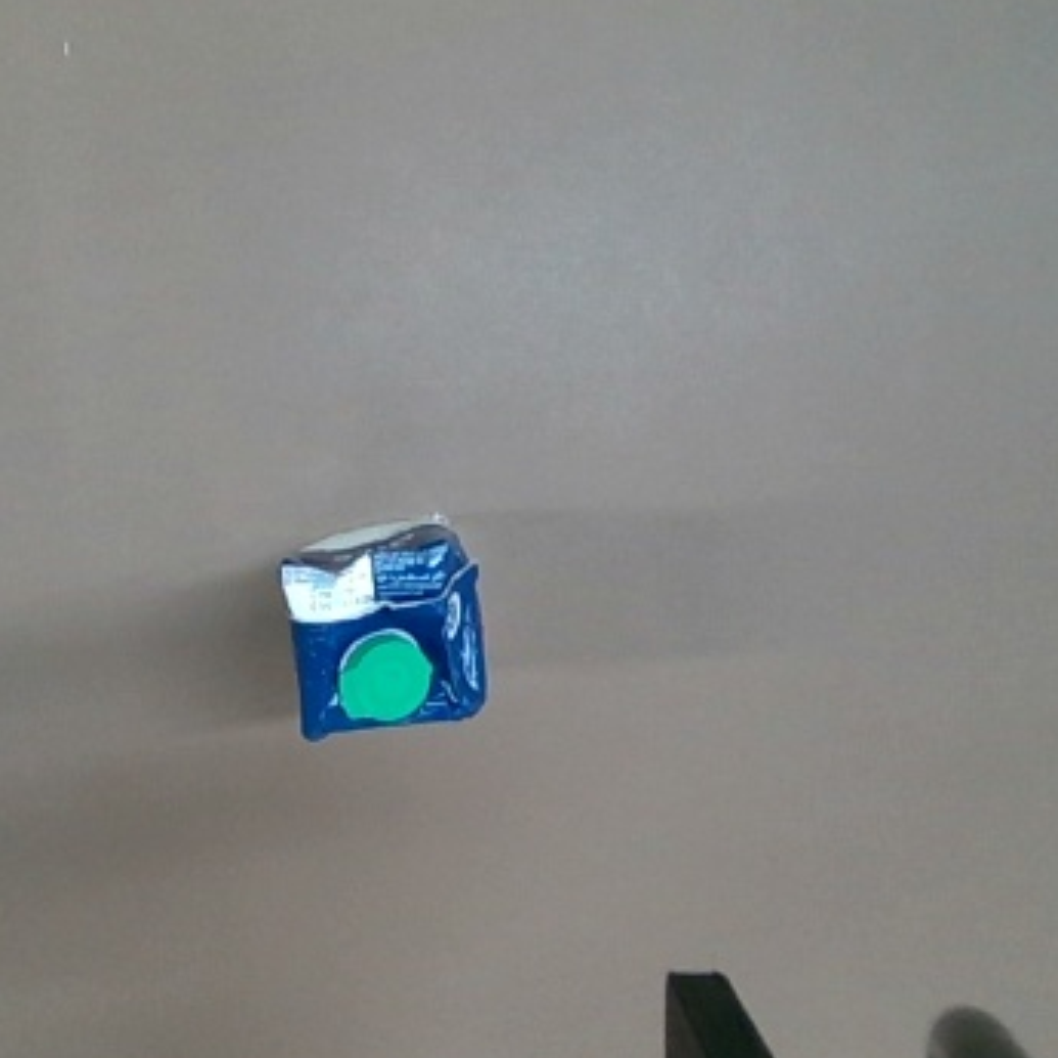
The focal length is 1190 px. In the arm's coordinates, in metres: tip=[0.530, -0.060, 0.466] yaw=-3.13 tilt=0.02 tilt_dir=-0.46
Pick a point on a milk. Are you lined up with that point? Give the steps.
Milk: at (387, 645)
Where the gripper would land: (370, 651)
Gap right in the image ≈ 0.006 m
Gap up in the image ≈ 0.002 m
Image right, in the arm's axes = (cos(yaw), sin(yaw)) = (cos(-3.13), sin(-3.13)) = (-1.000, -0.012)
Image up, in the arm's axes = (-sin(yaw), cos(yaw)) = (0.012, -1.000)
Move = gap right × image right + gap up × image up = 0.006 × (-1.000, -0.012) + 0.002 × (0.012, -1.000) = (-0.006, -0.002) m
Goal = tip + move = (0.530, -0.060) + (-0.006, -0.002) = (0.524, -0.062) m
Length of the move = √((-0.006)² + (-0.002)²) = 0.006 m
Lined up (within 0.02 m)? 0.006 < 0.02, so yes
